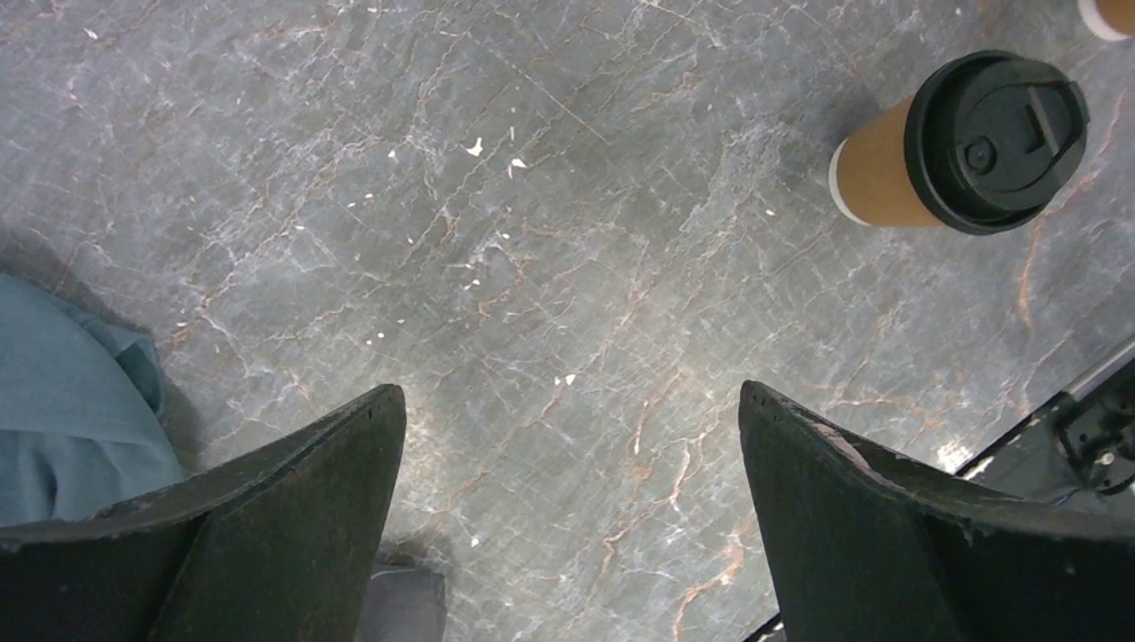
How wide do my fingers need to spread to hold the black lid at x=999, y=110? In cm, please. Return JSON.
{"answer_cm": 8.2}
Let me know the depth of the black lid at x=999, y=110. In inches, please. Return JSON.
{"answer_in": 10.6}
